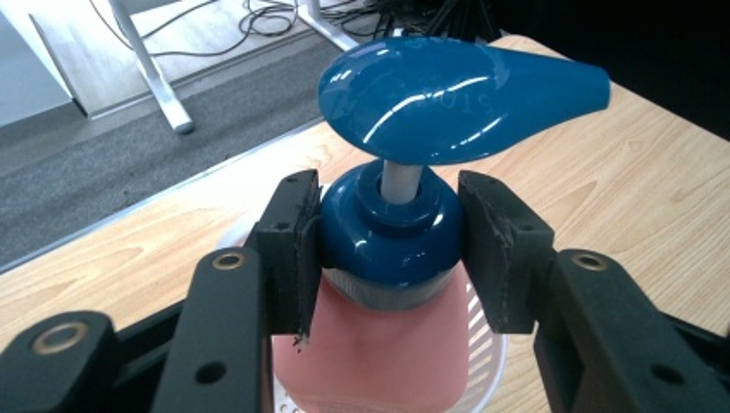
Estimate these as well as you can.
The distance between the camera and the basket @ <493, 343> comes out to 0.169 m.
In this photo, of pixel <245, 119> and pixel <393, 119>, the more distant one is pixel <245, 119>.
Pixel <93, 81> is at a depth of 1.473 m.
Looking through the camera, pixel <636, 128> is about 0.377 m away.
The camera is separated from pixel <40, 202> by 1.128 m.
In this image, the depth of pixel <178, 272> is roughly 0.286 m.
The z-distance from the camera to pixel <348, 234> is 0.085 m.
